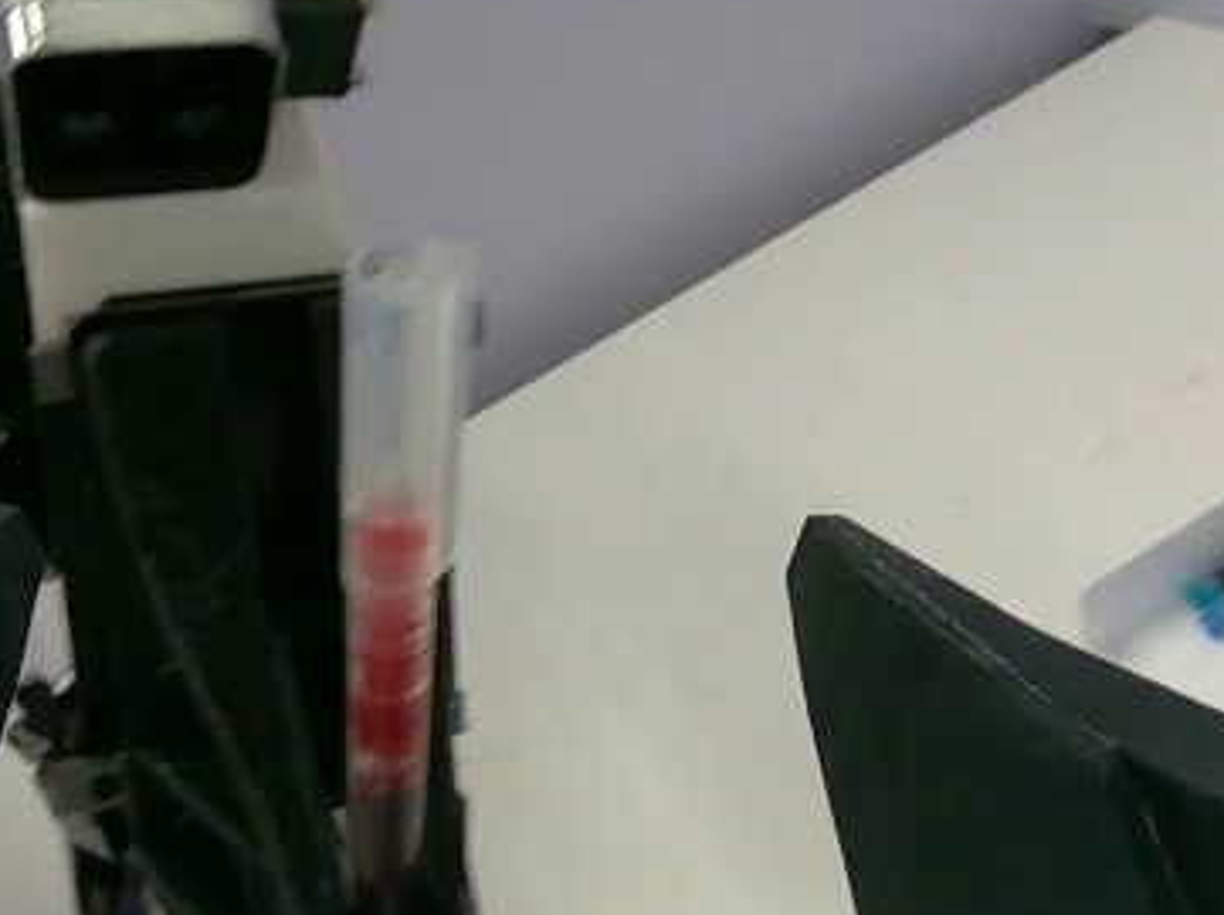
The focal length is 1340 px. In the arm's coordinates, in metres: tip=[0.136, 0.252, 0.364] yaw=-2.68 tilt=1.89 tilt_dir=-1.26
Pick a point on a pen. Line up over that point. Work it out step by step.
Pen: pixel (408, 296)
Where the gripper would land: (404, 543)
Error right in the image ≈ 0.014 m
Error up in the image ≈ -0.001 m
Image right, in the arm's axes = (cos(yaw), sin(yaw)) = (cos(-2.68), sin(-2.68)) = (-0.895, -0.445)
Image up, in the arm's axes = (-sin(yaw), cos(yaw)) = (0.445, -0.895)
Move = error right × image right + error up × image up = 0.014 × (-0.895, -0.445) + (-0.001) × (0.445, -0.895) = (-0.013, -0.005) m
Target = tip + move = (0.136, 0.252) + (-0.013, -0.005) = (0.123, 0.247) m
Length of the move = √((-0.013)² + (-0.005)²) = 0.014 m
Lined up before the move (within 0.02 m)? 0.014 < 0.02, so yes
